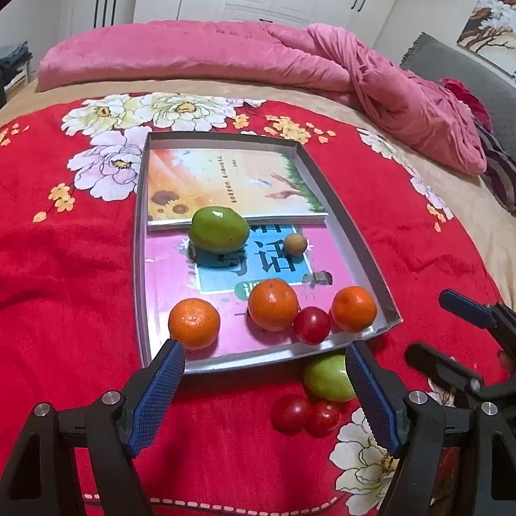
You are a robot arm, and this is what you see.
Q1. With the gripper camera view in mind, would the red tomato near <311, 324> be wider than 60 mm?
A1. no

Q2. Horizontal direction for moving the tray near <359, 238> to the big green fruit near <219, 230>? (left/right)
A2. left

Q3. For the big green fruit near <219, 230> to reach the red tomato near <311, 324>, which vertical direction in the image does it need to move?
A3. down

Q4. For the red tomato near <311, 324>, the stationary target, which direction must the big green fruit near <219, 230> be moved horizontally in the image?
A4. right

